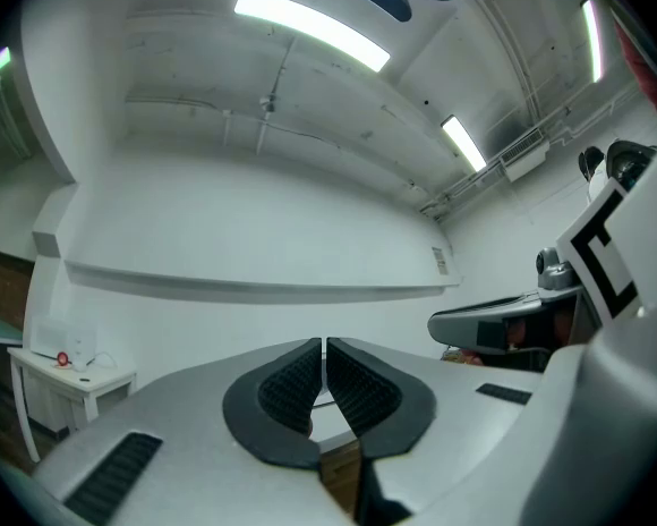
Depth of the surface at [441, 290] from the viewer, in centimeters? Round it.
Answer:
284 cm
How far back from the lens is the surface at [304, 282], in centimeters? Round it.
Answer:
145 cm
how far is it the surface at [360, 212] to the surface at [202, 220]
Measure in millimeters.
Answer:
1803 mm
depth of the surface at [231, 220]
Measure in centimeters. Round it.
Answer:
130 cm
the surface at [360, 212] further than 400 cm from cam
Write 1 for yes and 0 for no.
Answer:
0
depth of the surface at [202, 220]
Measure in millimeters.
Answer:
1170 mm
